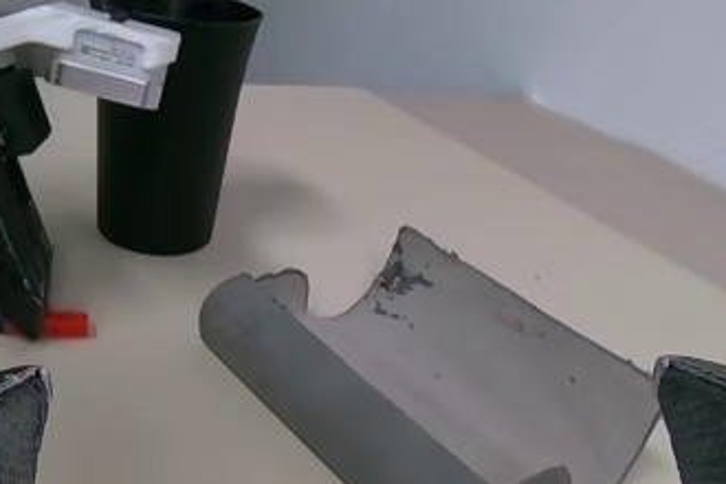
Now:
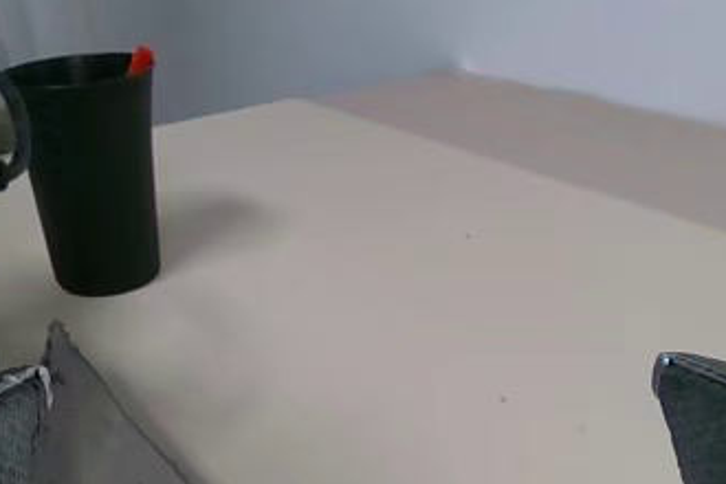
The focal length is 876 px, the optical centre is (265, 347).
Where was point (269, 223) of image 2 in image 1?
[325, 213]
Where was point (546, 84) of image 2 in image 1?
[618, 135]
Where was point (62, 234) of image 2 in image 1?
[119, 177]
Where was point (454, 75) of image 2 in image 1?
[523, 103]
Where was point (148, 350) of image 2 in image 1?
[191, 324]
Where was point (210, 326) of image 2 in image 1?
hidden
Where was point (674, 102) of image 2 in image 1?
out of view
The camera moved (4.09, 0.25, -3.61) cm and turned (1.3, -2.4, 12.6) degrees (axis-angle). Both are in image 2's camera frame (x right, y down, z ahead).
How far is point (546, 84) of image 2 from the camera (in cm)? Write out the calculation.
Match in image 1: (618, 135)
Lens distortion: small
Without the rotation = (618, 135) rotated by (-1.3, 2.4, -12.6) degrees = (605, 76)
Disparity in x = 605 − 546 = 59 px
Pixels from centre = 605 − 265 = 340 px
Depth = (focal length × move right − pixels from centre × move ahead) ÷ disparity = (876 × 4.09 − 340 × (-3.61)) ÷ 59 = (3582.84 − (-1227.4)) ÷ 59 = 4810.24 ÷ 59 = 81.5 cm
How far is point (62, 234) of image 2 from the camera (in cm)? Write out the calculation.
Match in image 1: (119, 177)
Lens distortion: small
Without the rotation = (119, 177) rotated by (-1.3, 2.4, -12.6) degrees = (126, 230)
Disparity in x = 126 − 62 = 64 px
Pixels from centre = 126 − 265 = -139 px
Depth = (focal length × move right − pixels from centre × move ahead) ÷ disparity = (876 × 4.09 − (-139) × (-3.61)) ÷ 64 = (3582.84 − 501.79) ÷ 64 = 3081.05 ÷ 64 = 48.1 cm
